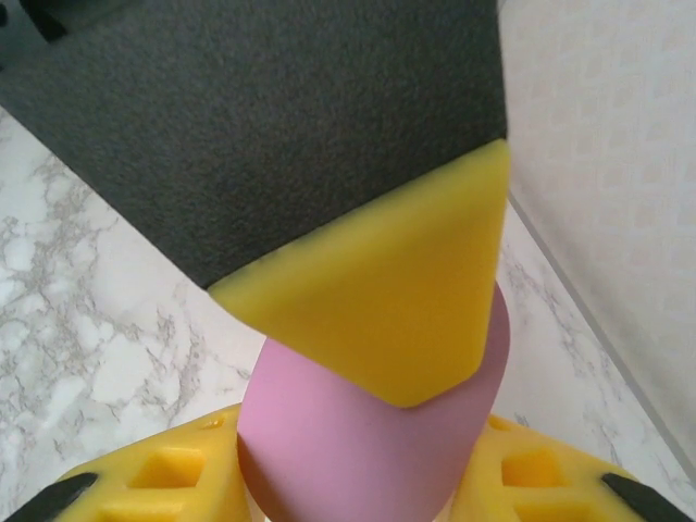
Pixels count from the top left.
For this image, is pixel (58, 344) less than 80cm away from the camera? yes
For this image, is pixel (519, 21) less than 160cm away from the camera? yes
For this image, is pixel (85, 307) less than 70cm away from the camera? yes
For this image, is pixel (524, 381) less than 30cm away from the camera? no
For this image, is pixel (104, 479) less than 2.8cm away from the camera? no
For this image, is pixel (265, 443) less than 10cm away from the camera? yes
